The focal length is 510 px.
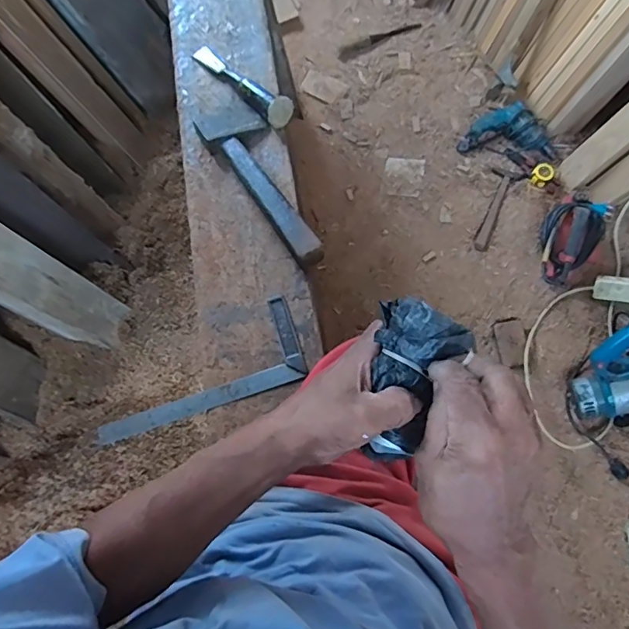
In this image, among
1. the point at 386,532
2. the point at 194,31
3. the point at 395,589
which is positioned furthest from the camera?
the point at 194,31

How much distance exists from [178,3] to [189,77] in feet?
0.61

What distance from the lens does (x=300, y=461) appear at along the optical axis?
0.38 meters

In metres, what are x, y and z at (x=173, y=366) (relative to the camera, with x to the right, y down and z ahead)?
(-0.319, 0.122, 1.178)

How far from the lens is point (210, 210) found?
2.759ft

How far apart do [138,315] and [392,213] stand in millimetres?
782

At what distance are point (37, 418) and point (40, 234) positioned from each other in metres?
0.39

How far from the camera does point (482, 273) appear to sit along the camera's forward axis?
4.657ft

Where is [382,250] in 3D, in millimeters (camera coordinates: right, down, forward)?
(202, -186, 1485)

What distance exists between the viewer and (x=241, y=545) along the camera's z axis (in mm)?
483

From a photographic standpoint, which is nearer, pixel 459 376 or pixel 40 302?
pixel 459 376

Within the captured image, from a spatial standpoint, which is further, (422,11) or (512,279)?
(422,11)

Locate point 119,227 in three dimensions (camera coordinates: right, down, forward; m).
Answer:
(-0.487, -0.216, 1.325)

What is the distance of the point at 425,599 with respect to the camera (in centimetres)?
46.0

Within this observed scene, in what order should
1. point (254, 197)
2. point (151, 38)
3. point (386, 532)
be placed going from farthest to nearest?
point (151, 38) > point (254, 197) > point (386, 532)

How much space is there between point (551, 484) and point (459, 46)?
1.45m

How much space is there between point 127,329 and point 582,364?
1.14 m

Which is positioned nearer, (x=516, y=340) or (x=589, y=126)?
(x=516, y=340)

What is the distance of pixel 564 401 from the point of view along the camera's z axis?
1.24m

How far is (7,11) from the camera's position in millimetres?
1259

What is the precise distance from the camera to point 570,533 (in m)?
1.19

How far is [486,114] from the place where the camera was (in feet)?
5.18

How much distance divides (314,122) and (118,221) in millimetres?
731
